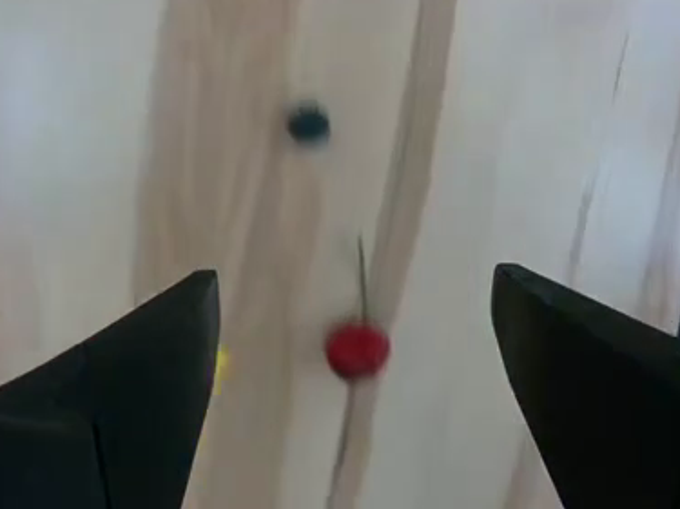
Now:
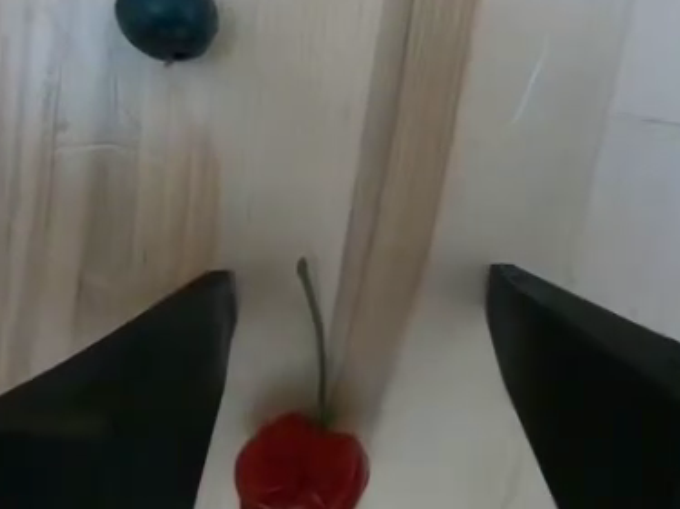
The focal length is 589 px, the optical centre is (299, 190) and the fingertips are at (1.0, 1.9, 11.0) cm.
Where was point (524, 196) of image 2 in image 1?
[454, 221]
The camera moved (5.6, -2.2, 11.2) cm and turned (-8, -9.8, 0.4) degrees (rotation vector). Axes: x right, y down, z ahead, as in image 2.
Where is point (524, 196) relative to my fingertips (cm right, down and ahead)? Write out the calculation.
In image 1: (454, 221)
Lens distortion: small
Corrected for the turn = (454, 221) rotated by (8, 9.8, -0.4) degrees = (569, 136)
Parallax in y = 136 - 196 = -60 px
Pixels from centre = 136 - 190 = -54 px
Depth = (focal length · move down - pixels from centre · move ahead) / parallax = (589 · (-2.2) - (-54) · 11.2) / (-60) = (-1295.8 - (-604.8)) / (-60) = -691 / (-60) = 11.5 cm
Right of the camera = (x - centre x) · depth / focal length = (524 - 299) · 11.5 / 589 = 4.4 cm
Down from the camera = (y - centre y) · depth / focal length = (196 - 190) · 11.5 / 589 = 0.1 cm
From the fingertips = (right, down, depth) - fingertips = (4.4, 0.1, 11.5) - (1.0, 1.9, 11.0) = (3.4, -1.8, 0.5) cm
If I closed now, would that point be between the fingertips? maybe
